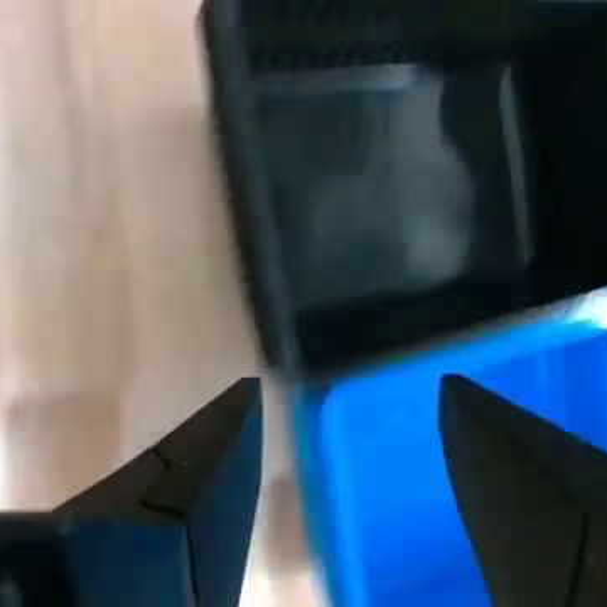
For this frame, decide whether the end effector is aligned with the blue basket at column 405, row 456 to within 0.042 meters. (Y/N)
N

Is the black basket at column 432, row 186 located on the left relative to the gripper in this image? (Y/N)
N

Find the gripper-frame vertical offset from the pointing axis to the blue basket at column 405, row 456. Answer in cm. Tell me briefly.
Move 8.6 centimeters down.

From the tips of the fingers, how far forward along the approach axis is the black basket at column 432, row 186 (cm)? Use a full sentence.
The gripper's remaining advance to be level with the black basket at column 432, row 186 is 13.7 centimeters.

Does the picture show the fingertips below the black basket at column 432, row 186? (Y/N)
Y.

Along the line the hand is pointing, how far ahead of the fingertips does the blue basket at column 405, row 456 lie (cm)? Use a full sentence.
Moving straight along its axis, the tool tip reaches the level of the blue basket at column 405, row 456 after 10.1 centimeters.

